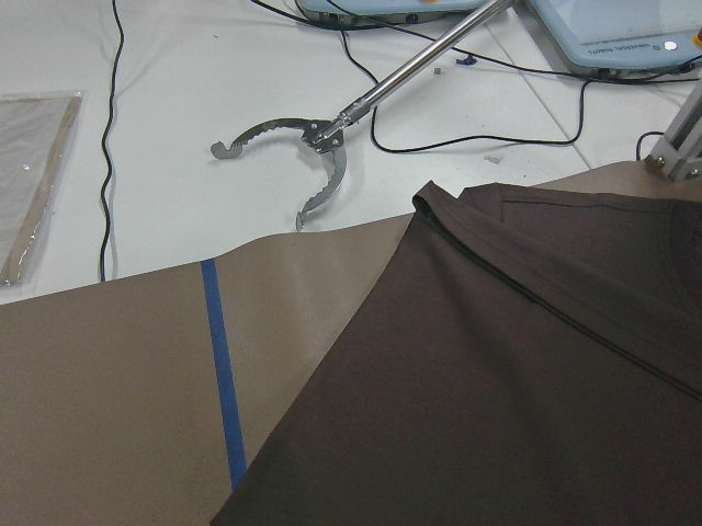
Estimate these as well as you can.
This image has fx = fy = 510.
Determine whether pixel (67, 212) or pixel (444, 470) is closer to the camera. pixel (444, 470)
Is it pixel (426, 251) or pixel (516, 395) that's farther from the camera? pixel (426, 251)
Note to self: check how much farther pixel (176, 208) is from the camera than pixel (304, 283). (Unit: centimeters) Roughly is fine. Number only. 17
